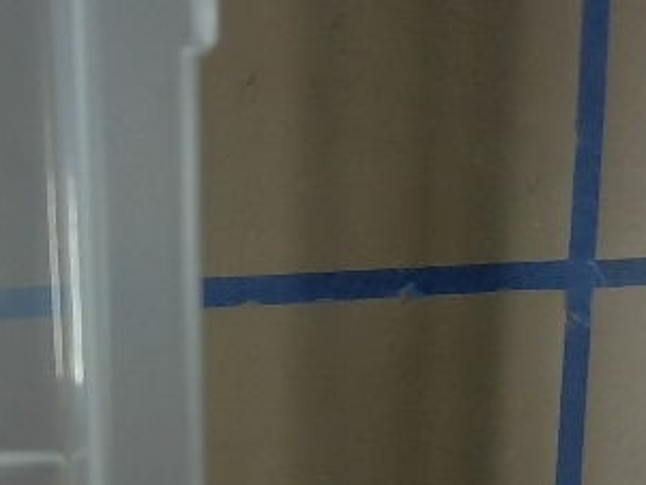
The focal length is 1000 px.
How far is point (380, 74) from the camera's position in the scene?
1.042 ft

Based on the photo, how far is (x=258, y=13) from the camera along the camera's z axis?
1.004ft

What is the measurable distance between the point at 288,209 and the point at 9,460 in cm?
11.9

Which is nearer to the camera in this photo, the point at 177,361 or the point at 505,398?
the point at 177,361

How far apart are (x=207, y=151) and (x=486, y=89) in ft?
0.30

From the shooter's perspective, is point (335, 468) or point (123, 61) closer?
point (123, 61)

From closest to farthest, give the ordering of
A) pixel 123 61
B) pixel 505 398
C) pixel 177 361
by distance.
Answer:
1. pixel 123 61
2. pixel 177 361
3. pixel 505 398

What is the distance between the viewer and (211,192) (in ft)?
1.03

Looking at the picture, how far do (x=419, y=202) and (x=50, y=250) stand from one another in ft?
0.39

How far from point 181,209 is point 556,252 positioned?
0.421 feet

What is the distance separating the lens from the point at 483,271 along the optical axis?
0.34 meters

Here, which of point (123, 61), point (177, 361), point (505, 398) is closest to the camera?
point (123, 61)

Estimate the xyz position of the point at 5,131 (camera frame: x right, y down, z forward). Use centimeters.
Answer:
(-9.4, -3.3, 29.6)

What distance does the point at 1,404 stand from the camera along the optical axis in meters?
0.31

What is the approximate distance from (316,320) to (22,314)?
9.3 cm

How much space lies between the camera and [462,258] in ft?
1.10

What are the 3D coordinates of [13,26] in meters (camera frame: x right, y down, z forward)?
(-0.090, -0.063, 0.291)

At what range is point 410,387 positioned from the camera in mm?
340

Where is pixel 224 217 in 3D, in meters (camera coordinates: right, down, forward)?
(-0.031, -0.008, 0.315)

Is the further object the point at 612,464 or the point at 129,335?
the point at 612,464

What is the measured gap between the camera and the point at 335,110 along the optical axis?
0.32m

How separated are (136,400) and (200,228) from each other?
0.06m

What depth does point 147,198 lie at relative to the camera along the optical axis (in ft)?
1.01
